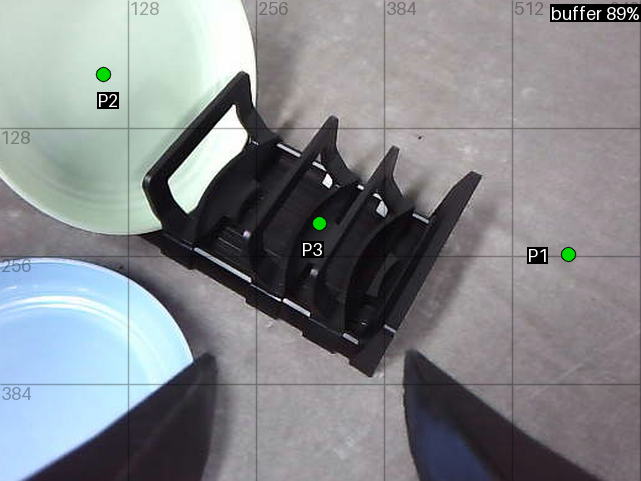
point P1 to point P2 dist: 33 cm
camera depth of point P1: 40 cm
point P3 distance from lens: 37 cm
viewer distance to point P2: 34 cm
